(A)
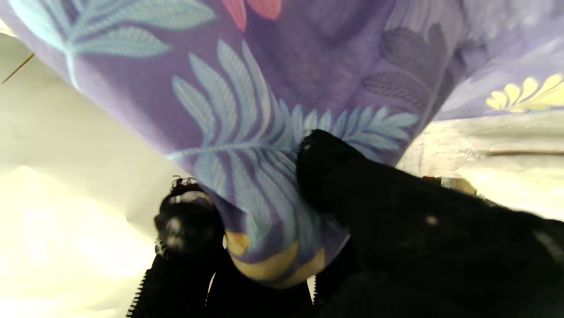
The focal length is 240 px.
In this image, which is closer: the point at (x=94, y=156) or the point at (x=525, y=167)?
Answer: the point at (x=525, y=167)
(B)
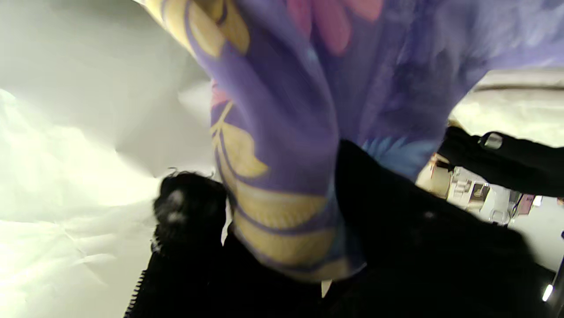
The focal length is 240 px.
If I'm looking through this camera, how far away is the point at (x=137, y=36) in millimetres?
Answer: 513 mm
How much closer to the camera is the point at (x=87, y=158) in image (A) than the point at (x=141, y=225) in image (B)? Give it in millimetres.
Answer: 169 mm
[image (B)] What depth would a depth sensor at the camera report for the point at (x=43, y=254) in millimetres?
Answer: 490 mm
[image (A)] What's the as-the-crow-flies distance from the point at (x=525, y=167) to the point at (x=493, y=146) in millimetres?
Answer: 54 mm
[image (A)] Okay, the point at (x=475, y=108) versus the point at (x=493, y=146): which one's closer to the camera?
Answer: the point at (x=475, y=108)
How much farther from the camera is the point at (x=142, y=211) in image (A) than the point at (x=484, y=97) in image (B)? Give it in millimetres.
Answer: 124 mm
